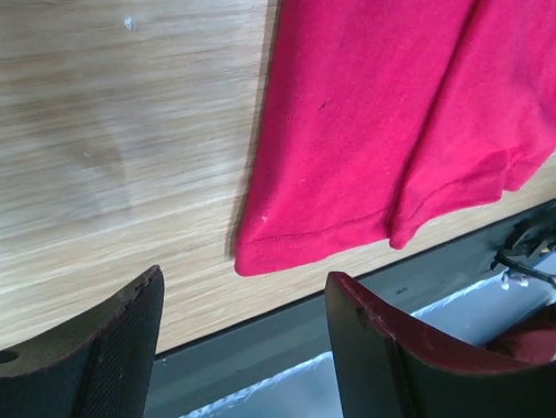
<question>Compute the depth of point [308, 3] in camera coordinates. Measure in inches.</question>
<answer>Around 5.1 inches.</answer>
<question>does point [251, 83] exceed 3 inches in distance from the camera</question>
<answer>Yes</answer>
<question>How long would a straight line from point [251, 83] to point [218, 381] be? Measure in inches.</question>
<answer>About 9.6 inches apart.</answer>
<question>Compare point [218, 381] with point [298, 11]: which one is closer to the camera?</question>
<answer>Point [298, 11] is closer to the camera.</answer>
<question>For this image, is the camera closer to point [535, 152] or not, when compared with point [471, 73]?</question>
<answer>No</answer>
